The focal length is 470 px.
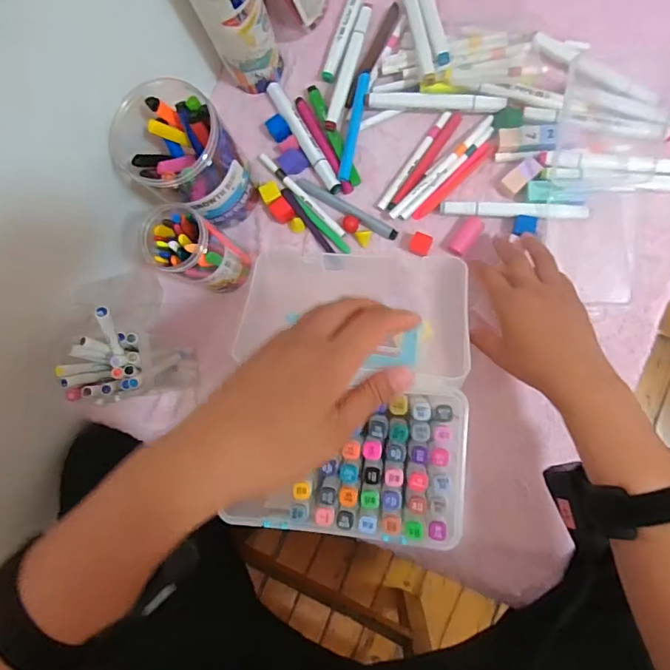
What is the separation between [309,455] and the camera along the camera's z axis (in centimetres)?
25.3

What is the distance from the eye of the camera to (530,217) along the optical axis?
480mm

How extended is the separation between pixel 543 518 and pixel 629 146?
0.39 metres

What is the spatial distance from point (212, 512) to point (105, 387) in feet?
0.74

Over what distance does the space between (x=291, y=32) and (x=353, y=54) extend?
0.08 metres

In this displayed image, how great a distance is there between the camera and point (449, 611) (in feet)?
3.00

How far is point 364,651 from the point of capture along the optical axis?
3.098 feet

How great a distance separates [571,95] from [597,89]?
2.6 cm

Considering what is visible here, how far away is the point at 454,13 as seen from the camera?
531 millimetres

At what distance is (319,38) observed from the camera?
555 millimetres

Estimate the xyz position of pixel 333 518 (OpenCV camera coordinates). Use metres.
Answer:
(-0.001, 0.137, 0.353)

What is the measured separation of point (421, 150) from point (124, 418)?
44.7 centimetres

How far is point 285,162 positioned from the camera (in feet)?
1.73

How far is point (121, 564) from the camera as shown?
9.29 inches

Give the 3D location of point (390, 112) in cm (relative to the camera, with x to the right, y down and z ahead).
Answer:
(6.2, -24.8, 52.6)

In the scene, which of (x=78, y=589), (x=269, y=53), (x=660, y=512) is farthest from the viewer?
(x=269, y=53)

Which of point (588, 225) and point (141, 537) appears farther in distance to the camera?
point (588, 225)

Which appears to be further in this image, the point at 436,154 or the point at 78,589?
the point at 436,154

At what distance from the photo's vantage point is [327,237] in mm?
518

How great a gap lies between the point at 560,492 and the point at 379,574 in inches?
26.81

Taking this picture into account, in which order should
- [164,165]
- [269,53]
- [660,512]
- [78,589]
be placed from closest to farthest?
[78,589]
[660,512]
[164,165]
[269,53]

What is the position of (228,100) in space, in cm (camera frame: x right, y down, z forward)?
(-12.7, -28.0, 56.3)
